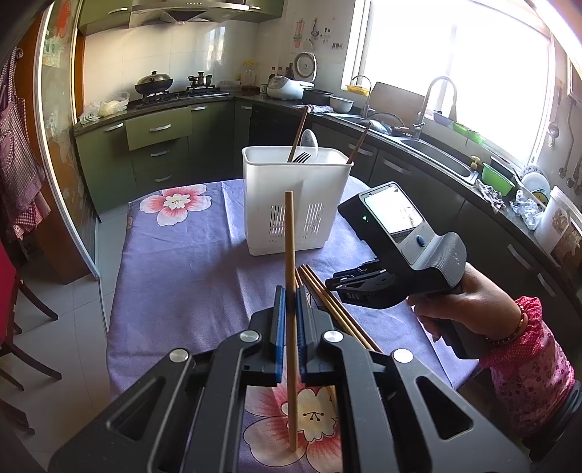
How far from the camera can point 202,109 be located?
1.382 metres

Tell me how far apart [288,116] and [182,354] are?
1306 millimetres

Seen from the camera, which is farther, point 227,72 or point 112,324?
point 227,72

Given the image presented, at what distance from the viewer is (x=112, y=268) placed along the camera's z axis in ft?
3.528

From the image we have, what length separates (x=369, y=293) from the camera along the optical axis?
194 millimetres

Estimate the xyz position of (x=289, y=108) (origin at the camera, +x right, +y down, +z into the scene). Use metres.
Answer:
(0.003, -0.723, 1.105)

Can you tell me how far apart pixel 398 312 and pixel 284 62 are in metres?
2.151

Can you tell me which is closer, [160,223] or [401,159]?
[160,223]

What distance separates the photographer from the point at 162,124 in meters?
1.200

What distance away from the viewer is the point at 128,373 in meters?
0.178

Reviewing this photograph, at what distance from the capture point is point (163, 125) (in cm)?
120.5

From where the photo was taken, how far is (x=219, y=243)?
0.363 m

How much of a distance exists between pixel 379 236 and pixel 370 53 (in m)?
1.761

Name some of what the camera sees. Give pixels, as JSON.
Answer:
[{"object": "overexposed window", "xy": [455, 66]}]

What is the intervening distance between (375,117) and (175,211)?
1270 millimetres

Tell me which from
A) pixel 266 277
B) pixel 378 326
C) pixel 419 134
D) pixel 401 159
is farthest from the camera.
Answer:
pixel 419 134

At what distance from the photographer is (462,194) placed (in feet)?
1.956

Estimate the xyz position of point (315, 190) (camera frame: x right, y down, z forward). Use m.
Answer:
(0.035, -0.064, 0.293)
